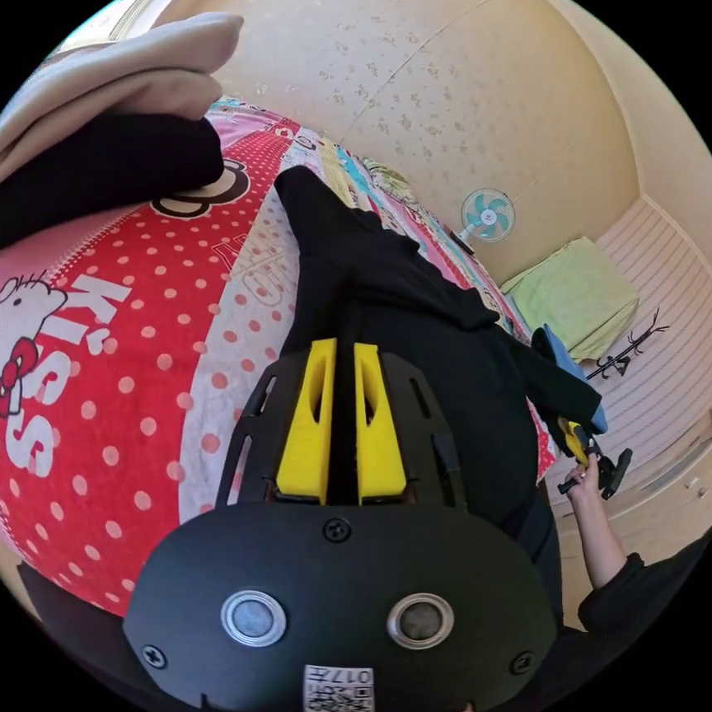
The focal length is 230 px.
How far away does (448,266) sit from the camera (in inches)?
27.60

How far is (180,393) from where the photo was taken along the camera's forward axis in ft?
0.31

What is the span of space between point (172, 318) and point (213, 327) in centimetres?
2.6

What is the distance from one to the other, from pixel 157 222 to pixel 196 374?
15.0 cm

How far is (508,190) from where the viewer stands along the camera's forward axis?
1.27m

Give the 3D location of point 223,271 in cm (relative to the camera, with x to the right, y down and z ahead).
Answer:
(-9.8, -6.3, 15.0)

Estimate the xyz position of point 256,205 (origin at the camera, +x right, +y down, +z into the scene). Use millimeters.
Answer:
(-118, -179, 228)

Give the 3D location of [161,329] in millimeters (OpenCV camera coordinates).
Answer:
(-107, -14, 101)

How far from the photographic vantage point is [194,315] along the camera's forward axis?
0.12 m

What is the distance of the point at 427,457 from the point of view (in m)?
0.07

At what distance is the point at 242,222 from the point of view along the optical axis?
0.642ft

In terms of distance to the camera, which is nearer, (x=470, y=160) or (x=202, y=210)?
(x=202, y=210)

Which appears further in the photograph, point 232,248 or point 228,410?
point 232,248

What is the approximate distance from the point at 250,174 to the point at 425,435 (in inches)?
15.80

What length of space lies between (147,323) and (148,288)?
2.8 centimetres

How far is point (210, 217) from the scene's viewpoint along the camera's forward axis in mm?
173

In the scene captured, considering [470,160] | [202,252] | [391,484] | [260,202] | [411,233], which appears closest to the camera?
[391,484]

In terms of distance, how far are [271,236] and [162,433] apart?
20.7 centimetres

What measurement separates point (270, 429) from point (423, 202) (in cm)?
178.7

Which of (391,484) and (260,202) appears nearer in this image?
(391,484)

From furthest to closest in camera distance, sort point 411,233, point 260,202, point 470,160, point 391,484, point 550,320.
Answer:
point 550,320
point 470,160
point 411,233
point 260,202
point 391,484

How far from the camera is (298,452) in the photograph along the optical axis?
0.07 meters

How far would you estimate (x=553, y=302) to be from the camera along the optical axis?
1675mm
